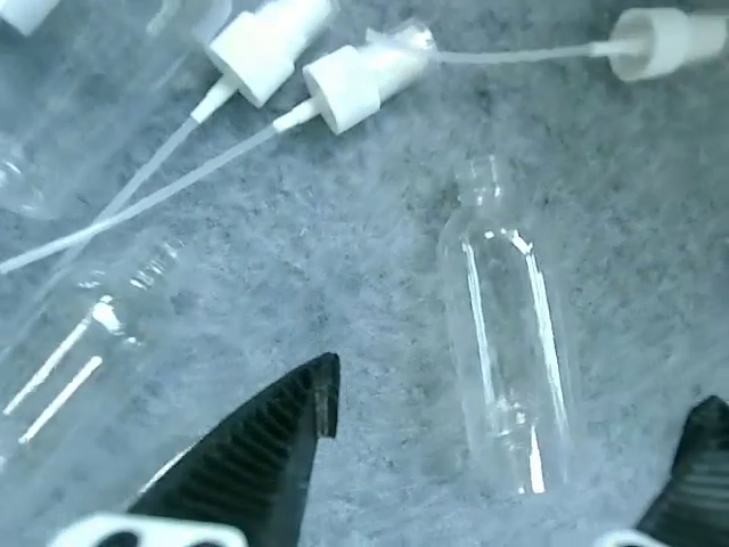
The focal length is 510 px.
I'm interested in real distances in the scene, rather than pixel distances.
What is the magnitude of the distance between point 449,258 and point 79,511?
161mm

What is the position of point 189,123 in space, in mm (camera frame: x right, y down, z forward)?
(-63, -50, 171)

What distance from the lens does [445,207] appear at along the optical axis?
0.642 feet

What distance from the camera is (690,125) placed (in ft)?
0.712

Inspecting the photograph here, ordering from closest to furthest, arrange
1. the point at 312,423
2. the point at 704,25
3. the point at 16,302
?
the point at 312,423, the point at 16,302, the point at 704,25

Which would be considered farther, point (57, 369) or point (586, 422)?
point (586, 422)

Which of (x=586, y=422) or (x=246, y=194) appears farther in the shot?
(x=586, y=422)

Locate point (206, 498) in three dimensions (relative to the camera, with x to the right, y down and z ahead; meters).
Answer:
(-0.027, 0.036, 0.082)

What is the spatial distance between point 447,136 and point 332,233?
57 mm

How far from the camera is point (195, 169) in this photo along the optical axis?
174 millimetres

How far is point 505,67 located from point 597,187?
0.201 ft

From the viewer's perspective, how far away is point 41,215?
0.540 ft

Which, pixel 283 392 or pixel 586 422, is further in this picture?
pixel 586 422

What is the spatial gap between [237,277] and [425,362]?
79 millimetres

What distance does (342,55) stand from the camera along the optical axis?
16.6cm

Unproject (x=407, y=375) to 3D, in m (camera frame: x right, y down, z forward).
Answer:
(0.012, 0.040, 0.201)

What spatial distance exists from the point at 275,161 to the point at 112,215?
56 mm

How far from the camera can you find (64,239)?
167 millimetres

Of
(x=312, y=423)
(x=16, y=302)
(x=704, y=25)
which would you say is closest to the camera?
(x=312, y=423)

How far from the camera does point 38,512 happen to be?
177mm

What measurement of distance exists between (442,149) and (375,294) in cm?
6.0

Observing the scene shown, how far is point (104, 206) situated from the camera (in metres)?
0.169

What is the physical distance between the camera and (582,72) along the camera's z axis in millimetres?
202
